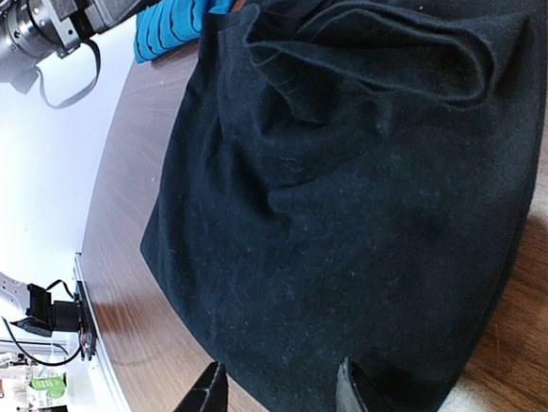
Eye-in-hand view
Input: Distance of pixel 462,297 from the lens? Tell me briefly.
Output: About 91 mm from the camera.
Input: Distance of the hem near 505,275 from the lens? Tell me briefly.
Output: About 88 mm from the camera.
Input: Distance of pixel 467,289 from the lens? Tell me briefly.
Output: About 91 mm from the camera.
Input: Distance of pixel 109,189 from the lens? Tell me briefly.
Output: About 504 mm from the camera.
